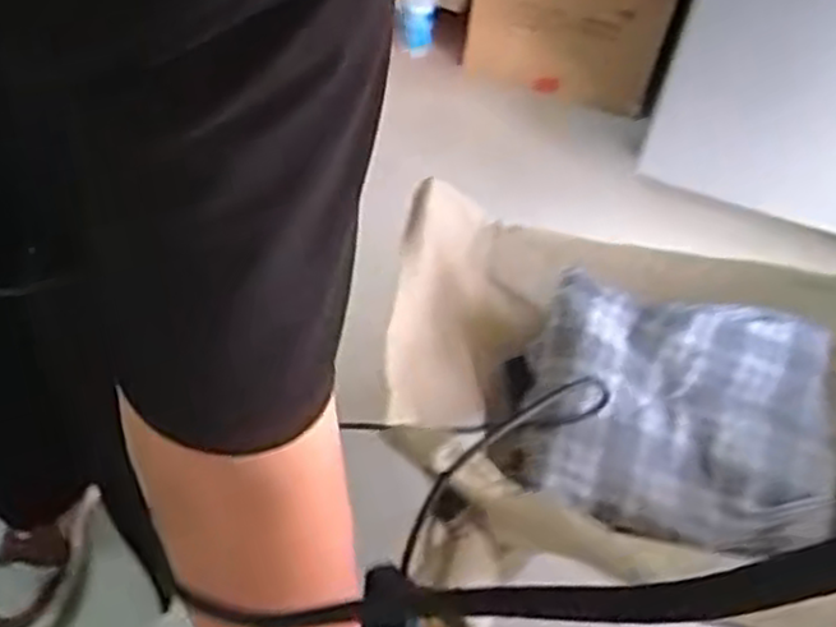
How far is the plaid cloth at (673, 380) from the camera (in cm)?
91.3
